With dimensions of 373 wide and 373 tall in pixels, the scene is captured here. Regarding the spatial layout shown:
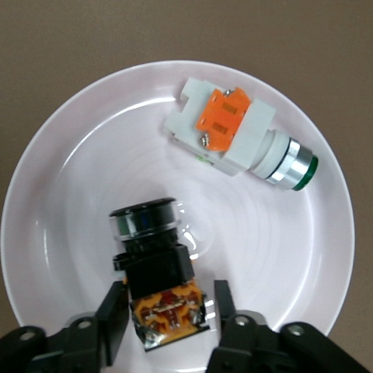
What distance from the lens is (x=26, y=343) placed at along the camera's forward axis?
103 millimetres

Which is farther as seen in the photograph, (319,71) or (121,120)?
(319,71)

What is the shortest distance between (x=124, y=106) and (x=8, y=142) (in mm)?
66

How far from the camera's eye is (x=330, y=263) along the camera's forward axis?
17.0 cm

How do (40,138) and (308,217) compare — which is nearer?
(40,138)

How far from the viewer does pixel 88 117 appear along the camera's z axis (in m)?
0.161

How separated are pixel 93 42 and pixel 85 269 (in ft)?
0.426

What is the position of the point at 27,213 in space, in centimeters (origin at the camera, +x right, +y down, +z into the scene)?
(-8.1, 1.4, 15.2)

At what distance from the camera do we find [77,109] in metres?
0.156

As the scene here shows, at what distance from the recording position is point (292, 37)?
0.194 m

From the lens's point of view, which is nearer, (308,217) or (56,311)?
(56,311)

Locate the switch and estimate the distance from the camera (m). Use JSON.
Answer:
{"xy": [157, 268], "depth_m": 0.136}

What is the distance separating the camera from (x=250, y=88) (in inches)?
6.57

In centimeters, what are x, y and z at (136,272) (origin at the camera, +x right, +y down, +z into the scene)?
(-2.2, 3.9, 13.5)

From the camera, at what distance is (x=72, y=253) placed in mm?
160

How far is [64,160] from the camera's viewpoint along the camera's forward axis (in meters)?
0.161

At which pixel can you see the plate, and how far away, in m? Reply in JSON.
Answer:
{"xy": [56, 194], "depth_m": 0.160}

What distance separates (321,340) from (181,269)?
6.3cm

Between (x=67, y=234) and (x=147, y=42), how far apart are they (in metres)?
0.121
